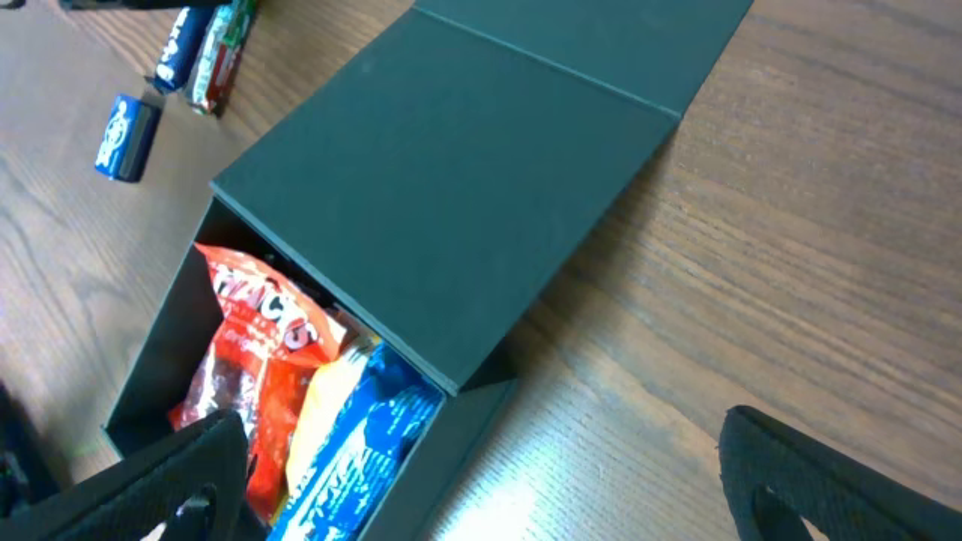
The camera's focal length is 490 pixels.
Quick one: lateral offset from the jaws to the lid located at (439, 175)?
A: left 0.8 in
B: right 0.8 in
A
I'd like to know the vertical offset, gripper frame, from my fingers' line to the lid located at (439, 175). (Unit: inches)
Up 0.3 in.
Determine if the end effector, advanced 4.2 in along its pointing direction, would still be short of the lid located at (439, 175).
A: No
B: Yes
B
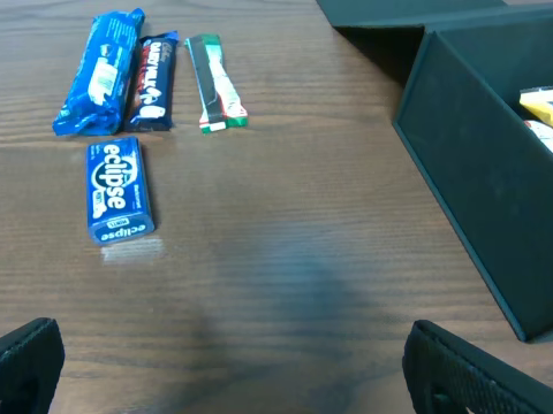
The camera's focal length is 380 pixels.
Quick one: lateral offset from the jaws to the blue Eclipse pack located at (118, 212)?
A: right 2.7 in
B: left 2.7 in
B
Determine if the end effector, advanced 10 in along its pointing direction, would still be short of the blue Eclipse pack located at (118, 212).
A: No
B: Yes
A
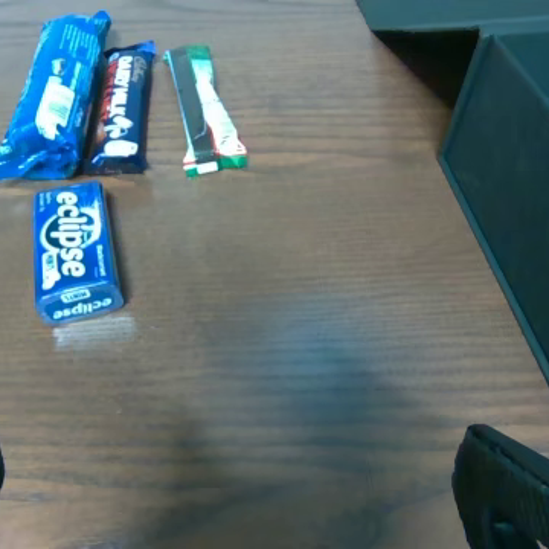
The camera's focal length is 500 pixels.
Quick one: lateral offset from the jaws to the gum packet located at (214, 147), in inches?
Left 0.2 in.
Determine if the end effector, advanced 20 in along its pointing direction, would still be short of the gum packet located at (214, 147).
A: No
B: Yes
A
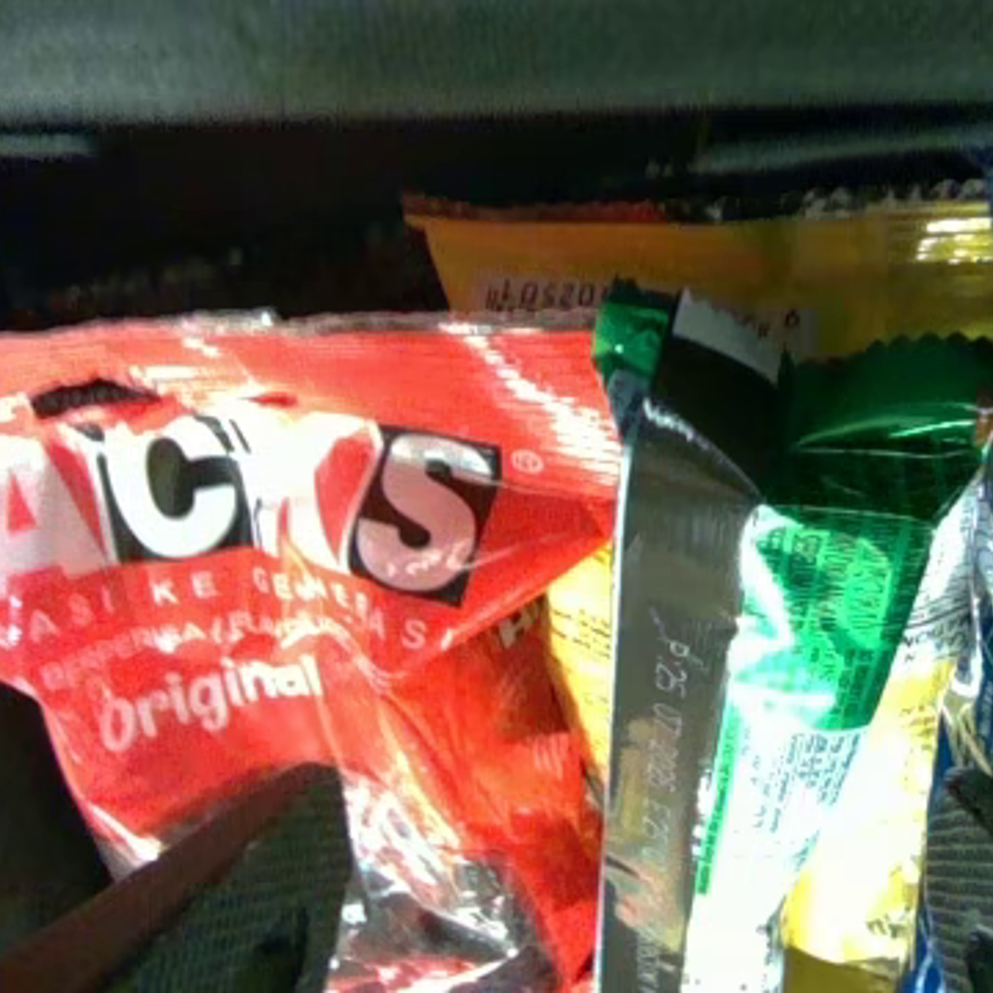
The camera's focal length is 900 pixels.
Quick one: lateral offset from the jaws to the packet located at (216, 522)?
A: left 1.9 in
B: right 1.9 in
A
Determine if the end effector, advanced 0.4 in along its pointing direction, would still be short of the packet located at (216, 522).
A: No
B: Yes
B
